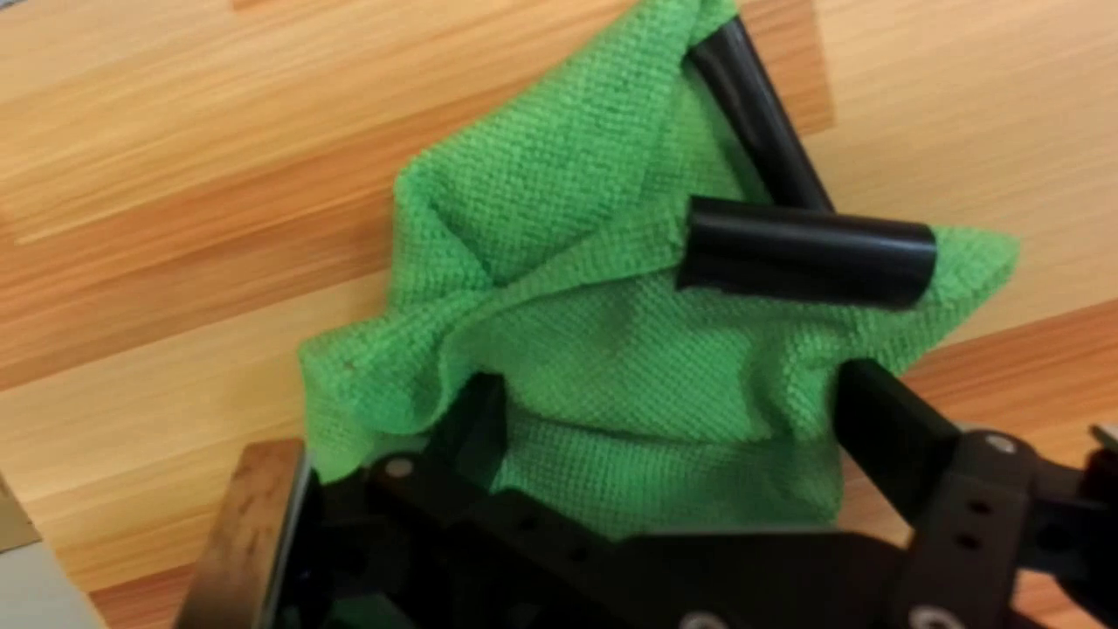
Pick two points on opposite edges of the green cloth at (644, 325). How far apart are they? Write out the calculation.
True size ~ 12.4 cm
Edges: (417, 157), (838, 469)
Apparent size = sqrt((838 - 417)**2 + (469 - 157)**2) = 524 px
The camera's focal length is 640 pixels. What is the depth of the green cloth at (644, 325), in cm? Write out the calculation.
Depth = focal length * true size / apparent size = 640 * 12.4 / 524 = 15.1 cm
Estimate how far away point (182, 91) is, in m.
0.14
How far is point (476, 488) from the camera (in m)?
0.10
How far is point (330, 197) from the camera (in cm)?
15.2
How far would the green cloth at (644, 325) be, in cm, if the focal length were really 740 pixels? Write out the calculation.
Depth = focal length * true size / apparent size = 740 * 12.4 / 524 = 17.5 cm
